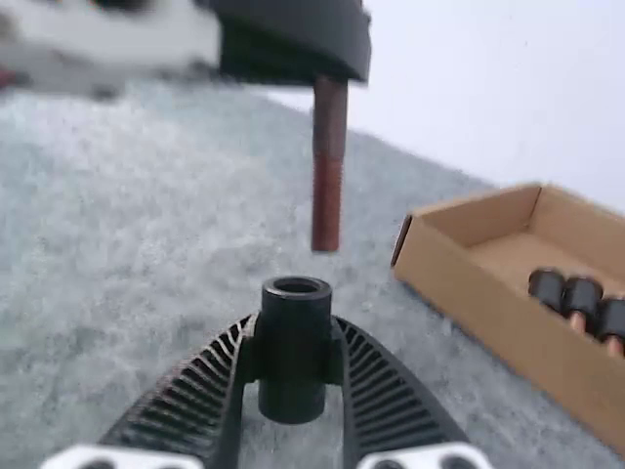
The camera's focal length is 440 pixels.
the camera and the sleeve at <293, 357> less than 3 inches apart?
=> no
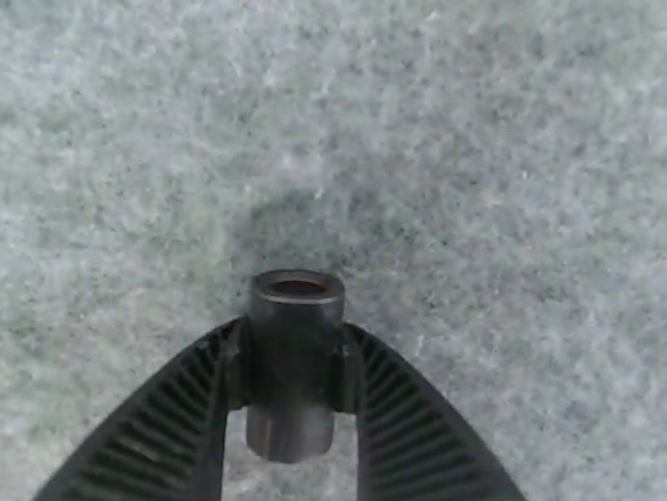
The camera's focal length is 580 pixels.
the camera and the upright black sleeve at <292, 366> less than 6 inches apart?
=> yes
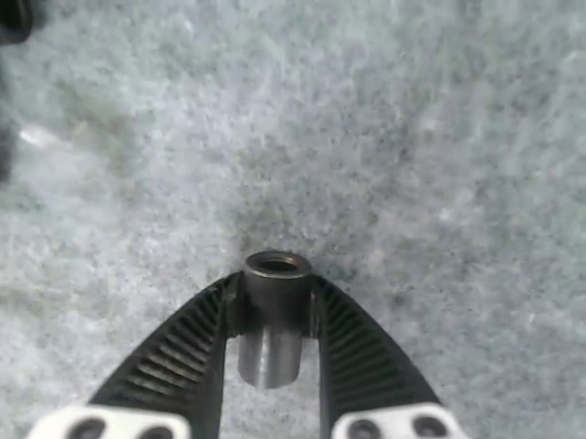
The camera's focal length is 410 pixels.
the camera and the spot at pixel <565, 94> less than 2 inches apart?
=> no
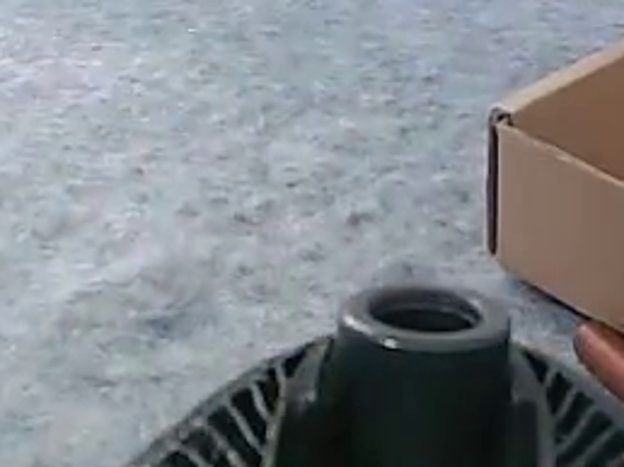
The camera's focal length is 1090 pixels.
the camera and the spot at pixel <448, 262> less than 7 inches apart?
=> no
